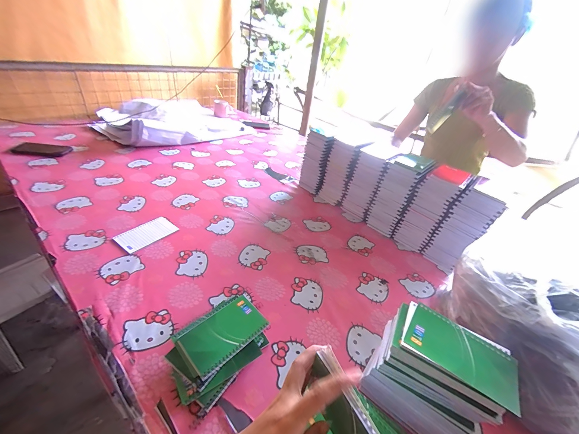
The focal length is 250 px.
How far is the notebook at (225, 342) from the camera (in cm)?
43.1
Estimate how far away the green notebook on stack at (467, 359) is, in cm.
33.3
